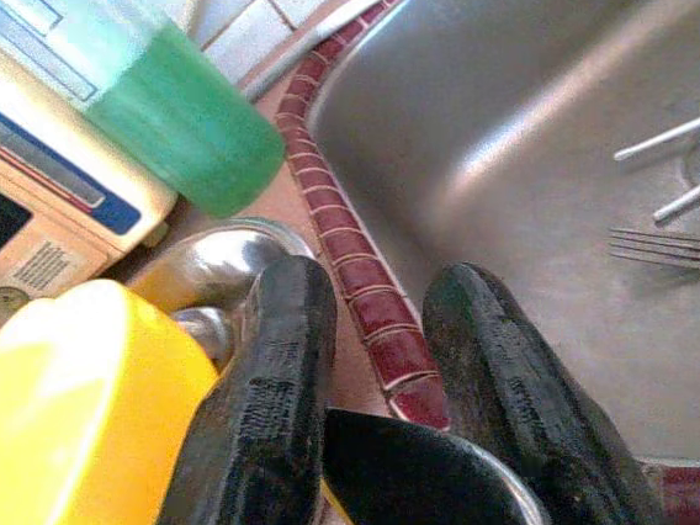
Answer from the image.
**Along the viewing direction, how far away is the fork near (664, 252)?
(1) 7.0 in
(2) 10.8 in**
(2) 10.8 in

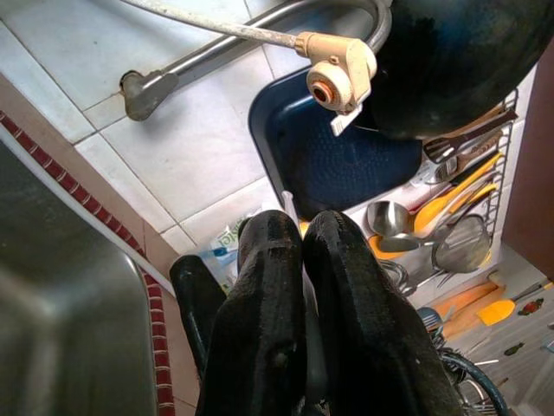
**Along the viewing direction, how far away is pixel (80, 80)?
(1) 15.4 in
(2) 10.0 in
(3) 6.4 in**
(1) 15.4 in

